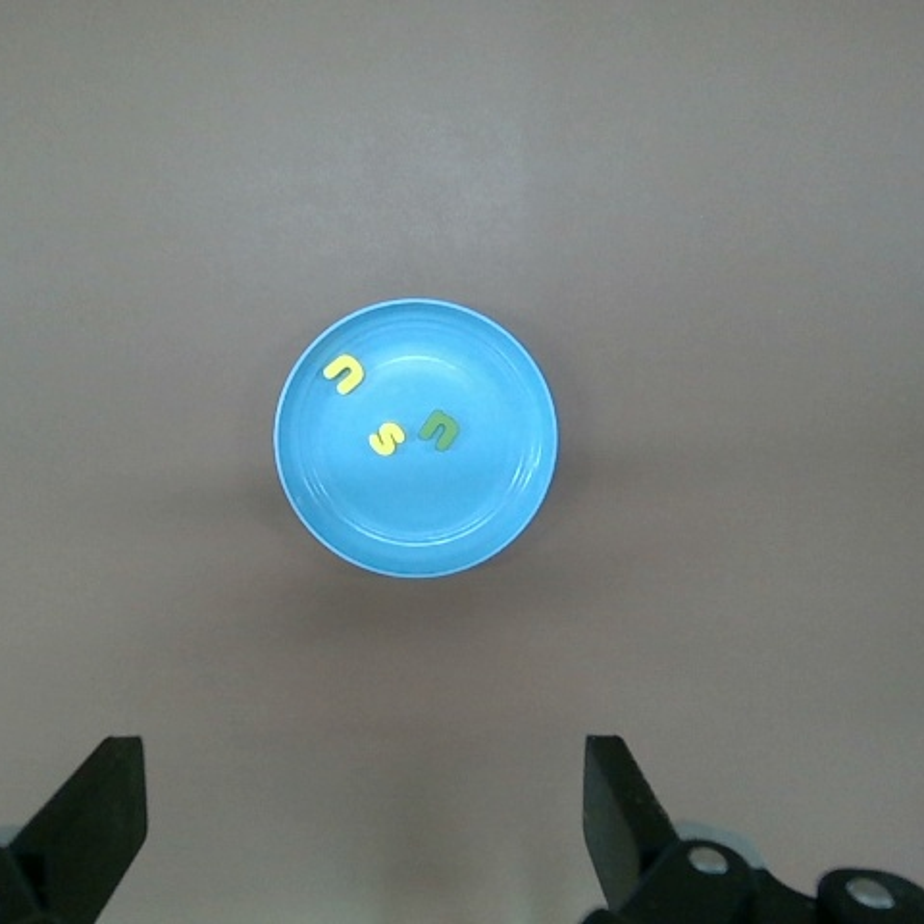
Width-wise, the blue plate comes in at 0.197 m.
